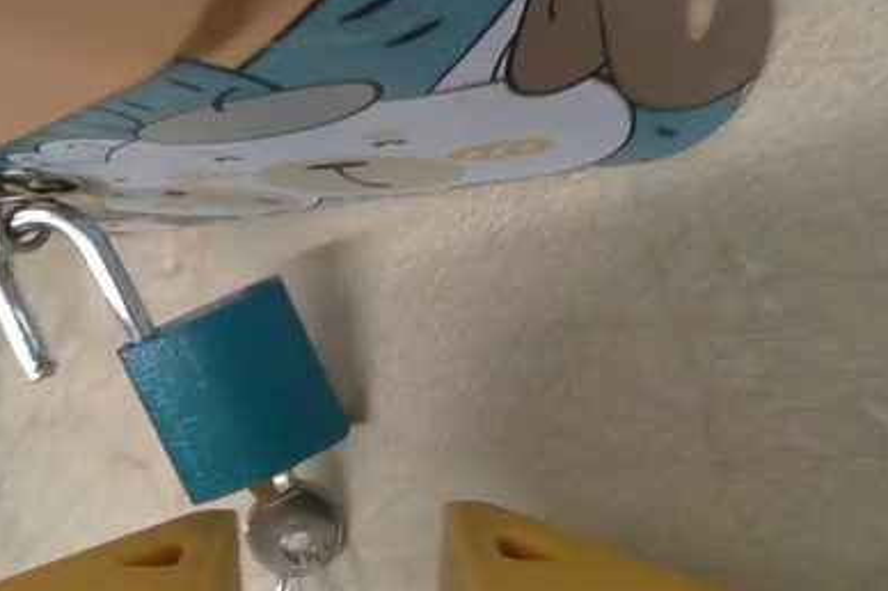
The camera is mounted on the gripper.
Query: How far forward is the small blue padlock near (239, 402), measured from the fingertips along where the gripper points, in centimetres? Reply in plain English.
Result: Looking down the gripper's axis, the fingertips are behind the small blue padlock near (239, 402) by 2.7 cm.
Query: What direction, left or right, puts the gripper in line with the small blue padlock near (239, 402)? Reply in plain English.
Result: With respect to the fingers, the small blue padlock near (239, 402) is located on the left.
